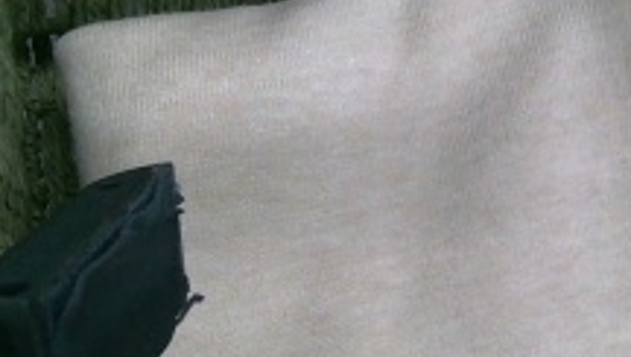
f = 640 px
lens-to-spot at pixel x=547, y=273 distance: 17.3 centimetres
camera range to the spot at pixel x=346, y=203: 17.8 centimetres
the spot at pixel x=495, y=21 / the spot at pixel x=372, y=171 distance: 6.4 centimetres
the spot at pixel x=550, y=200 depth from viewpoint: 17.7 centimetres
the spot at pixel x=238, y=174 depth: 17.3 centimetres
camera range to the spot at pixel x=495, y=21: 19.6 centimetres
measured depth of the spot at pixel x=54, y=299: 7.1 centimetres
